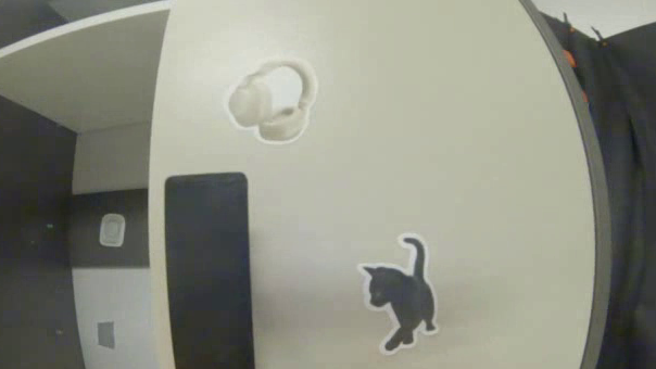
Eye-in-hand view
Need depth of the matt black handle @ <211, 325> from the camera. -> Estimated at 4.1 inches.
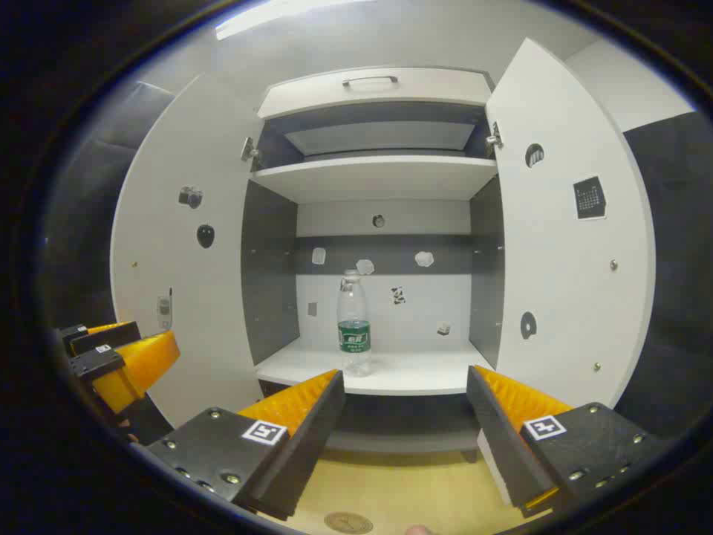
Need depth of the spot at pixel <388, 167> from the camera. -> Estimated at 16.6 inches.
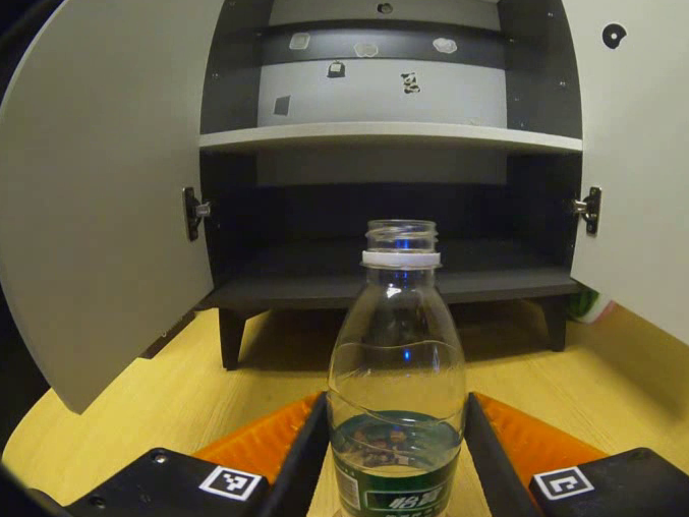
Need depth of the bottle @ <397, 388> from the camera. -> Estimated at 3.9 inches.
